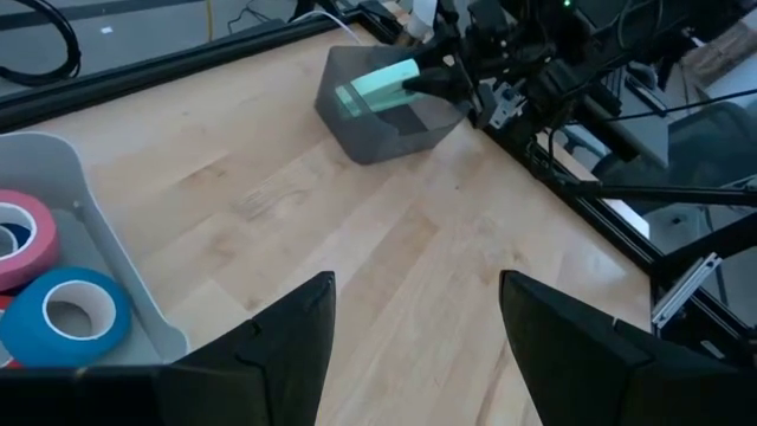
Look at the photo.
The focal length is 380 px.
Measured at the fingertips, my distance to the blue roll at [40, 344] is 241 millimetres.
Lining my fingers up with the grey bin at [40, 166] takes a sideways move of 249 millimetres to the left.
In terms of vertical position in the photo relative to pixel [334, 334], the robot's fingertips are further up.
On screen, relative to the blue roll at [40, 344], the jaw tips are higher.
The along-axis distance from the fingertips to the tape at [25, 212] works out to 136 millimetres.
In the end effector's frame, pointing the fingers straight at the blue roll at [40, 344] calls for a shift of 207 millimetres to the left and 89 millimetres down.
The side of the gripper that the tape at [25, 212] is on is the left.
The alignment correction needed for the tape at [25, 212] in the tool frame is 243 millimetres to the left and 26 millimetres down.
